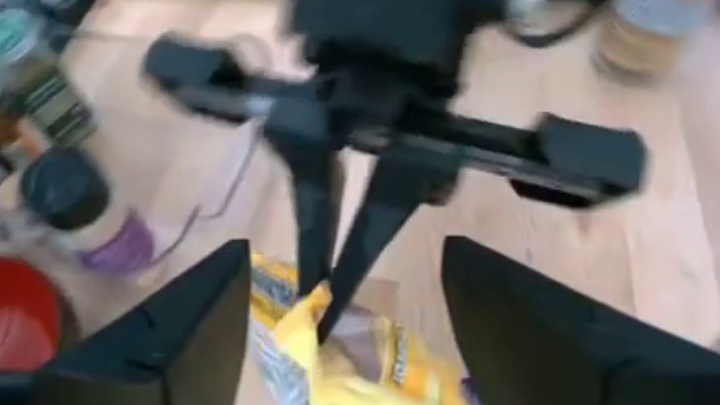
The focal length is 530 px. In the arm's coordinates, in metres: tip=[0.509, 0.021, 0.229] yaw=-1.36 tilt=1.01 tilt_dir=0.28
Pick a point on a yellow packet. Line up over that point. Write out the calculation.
Yellow packet: pixel (381, 392)
Going straight down, the gripper lands at: (352, 381)
Gap right in the picture ≈ 0.010 m
Gap up in the picture ≈ -0.003 m
Picture right, in the arm's axes = (cos(yaw), sin(yaw)) = (cos(-1.36), sin(-1.36)) = (0.209, -0.978)
Picture up, in the arm's axes = (-sin(yaw), cos(yaw)) = (0.978, 0.209)
Move = gap right · picture right + gap up · picture up = 0.010 · (0.209, -0.978) + (-0.003) · (0.978, 0.209) = (-0.001, -0.010) m
Target = tip + move = (0.509, 0.021) + (-0.001, -0.010) = (0.508, 0.011) m
Length of the move = √((-0.001)² + (-0.010)²) = 0.010 m
Lined up before the move (within 0.02 m)? 0.010 < 0.02, so yes
